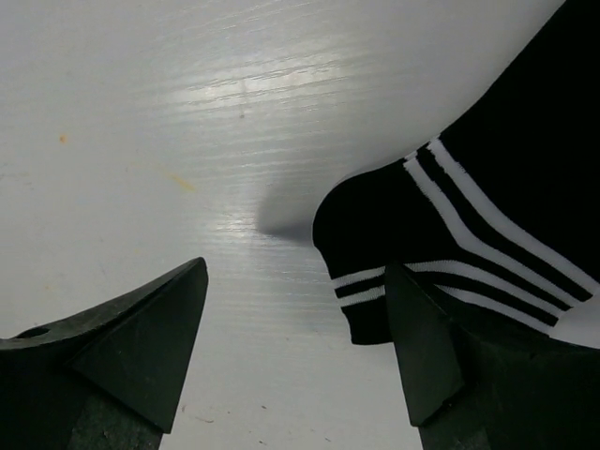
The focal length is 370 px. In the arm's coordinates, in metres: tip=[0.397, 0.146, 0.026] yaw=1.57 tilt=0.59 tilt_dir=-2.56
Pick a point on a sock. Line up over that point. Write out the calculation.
Sock: at (486, 213)
Spot straight below the gripper: (307, 253)
Offset right in the image ~ 0.067 m
Offset up in the image ~ 0.029 m
Image right, in the arm's axes = (cos(yaw), sin(yaw)) = (cos(1.57), sin(1.57)) = (0.001, 1.000)
Image up, in the arm's axes = (-sin(yaw), cos(yaw)) = (-1.000, 0.001)
Move = offset right * image right + offset up * image up = 0.067 * (0.001, 1.000) + 0.029 * (-1.000, 0.001) = (-0.029, 0.067) m
New position = tip + move = (0.397, 0.146) + (-0.029, 0.067) = (0.368, 0.213) m
Distance to move = sqrt((-0.029)**2 + 0.067**2) = 0.073 m
Already lined up (within 0.02 m)? 0.073 >= 0.02, so no
